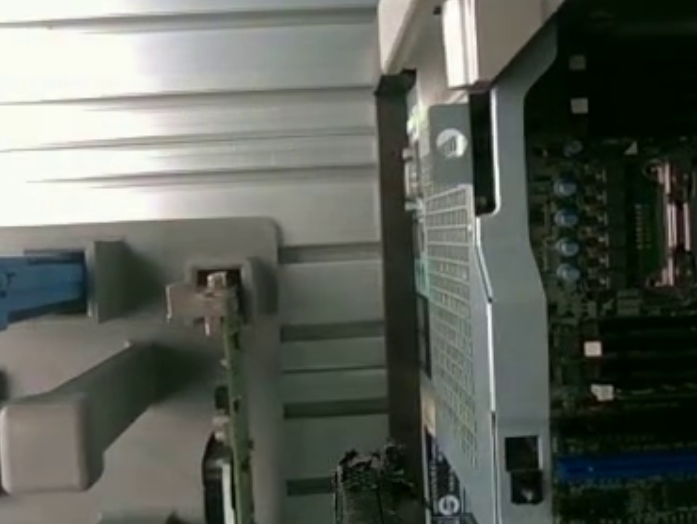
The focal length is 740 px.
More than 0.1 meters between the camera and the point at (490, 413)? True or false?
true
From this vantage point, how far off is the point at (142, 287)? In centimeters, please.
36.9 centimeters
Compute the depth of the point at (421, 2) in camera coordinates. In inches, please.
8.7 inches
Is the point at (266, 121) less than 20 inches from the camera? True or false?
true
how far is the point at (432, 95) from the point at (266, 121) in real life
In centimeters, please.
9.8 centimeters
